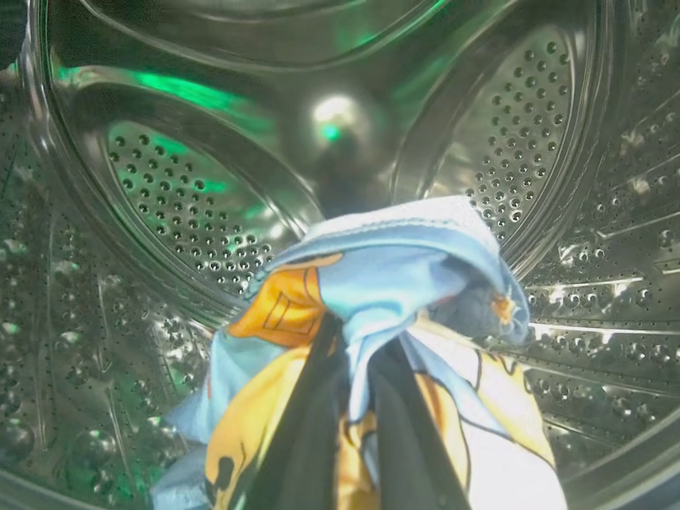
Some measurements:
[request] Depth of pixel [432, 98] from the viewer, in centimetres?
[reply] approx. 30.7 centimetres
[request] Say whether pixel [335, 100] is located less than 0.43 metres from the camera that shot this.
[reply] yes
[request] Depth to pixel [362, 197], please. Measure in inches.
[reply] approx. 13.3 inches
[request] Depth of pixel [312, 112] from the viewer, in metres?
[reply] approx. 0.309 metres
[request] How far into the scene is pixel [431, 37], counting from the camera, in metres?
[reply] approx. 0.277 metres
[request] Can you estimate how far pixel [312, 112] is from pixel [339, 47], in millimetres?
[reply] approx. 54 millimetres
